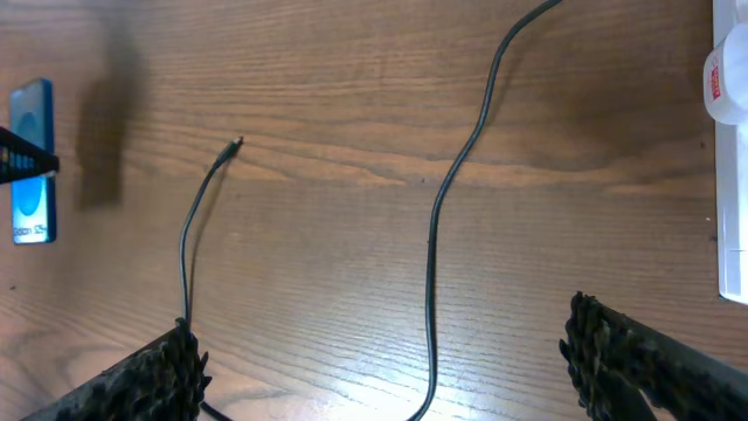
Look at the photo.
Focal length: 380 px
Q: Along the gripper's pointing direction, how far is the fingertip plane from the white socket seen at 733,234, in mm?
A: 117
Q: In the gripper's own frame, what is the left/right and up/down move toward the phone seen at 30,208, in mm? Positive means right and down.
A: -313, 72
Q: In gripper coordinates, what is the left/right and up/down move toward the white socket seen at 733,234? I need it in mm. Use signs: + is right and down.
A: 204, 30
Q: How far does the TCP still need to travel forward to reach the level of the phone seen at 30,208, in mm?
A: 240
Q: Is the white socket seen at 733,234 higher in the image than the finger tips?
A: yes
